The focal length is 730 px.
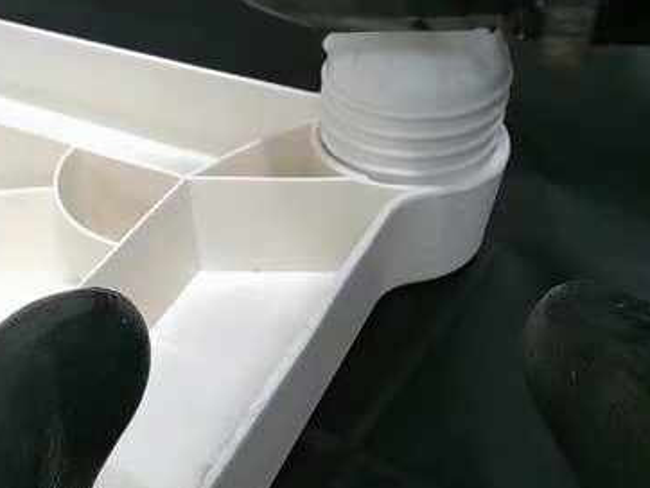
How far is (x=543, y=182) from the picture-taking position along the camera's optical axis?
0.870 ft

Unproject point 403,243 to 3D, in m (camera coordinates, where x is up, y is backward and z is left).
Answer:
(0.000, -0.199, -0.021)

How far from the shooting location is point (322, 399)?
195mm

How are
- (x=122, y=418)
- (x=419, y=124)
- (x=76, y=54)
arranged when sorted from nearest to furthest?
(x=122, y=418) → (x=419, y=124) → (x=76, y=54)

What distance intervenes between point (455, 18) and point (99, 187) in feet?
0.35

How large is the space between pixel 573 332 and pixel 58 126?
0.20 meters

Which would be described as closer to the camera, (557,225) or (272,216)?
(272,216)

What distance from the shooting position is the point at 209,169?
0.645 feet

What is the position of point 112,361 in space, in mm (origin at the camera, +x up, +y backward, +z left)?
(-14, -86, 26)

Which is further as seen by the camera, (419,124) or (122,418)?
(419,124)

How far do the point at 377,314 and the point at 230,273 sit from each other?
46 mm

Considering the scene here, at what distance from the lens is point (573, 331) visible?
3.52 inches

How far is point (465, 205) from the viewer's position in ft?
0.65

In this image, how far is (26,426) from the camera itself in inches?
2.54

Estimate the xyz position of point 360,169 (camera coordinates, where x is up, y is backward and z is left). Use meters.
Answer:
(0.019, -0.194, -0.009)

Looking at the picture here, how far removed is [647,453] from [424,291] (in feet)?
0.50

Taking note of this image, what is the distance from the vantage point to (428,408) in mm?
194

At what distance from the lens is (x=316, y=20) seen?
166mm

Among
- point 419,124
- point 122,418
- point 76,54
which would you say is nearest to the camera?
point 122,418

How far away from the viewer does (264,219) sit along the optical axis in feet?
0.64

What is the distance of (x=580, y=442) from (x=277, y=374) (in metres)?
0.07

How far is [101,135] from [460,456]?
149mm
